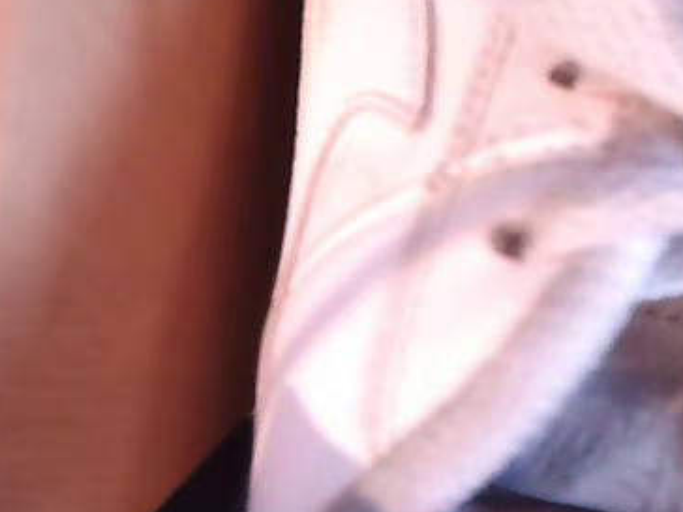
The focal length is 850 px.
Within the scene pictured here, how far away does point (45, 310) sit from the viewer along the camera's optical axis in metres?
0.156

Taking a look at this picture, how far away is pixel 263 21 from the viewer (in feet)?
0.575

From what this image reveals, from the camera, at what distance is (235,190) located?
17.8 centimetres

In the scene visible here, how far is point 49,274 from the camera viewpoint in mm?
156

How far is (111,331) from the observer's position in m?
0.164

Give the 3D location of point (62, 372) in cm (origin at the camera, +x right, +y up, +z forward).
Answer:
(-5.3, -2.2, 15.8)

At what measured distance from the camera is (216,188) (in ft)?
0.573

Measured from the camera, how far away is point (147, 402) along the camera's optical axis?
0.169 meters

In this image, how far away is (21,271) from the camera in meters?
0.153

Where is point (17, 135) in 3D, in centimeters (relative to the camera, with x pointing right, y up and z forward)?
(-5.9, 2.2, 15.1)

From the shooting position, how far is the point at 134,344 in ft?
0.546

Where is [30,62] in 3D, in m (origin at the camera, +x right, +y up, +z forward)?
(-0.056, 0.035, 0.152)
